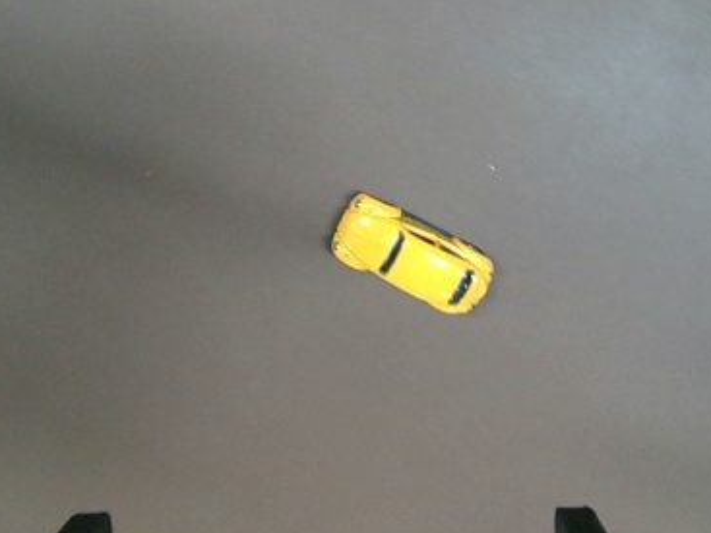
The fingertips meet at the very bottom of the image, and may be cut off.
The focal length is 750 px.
What lateral and vertical jog brings the TCP onto the line toward the yellow beetle car at (378,239), in cm? Tell me briefly. 0.9 cm to the right and 3.0 cm up, roughly.
how far ahead of the gripper tips is the yellow beetle car at (378,239) along its axis
In cm, please. Tell me briefly. Close to 30.0 cm.
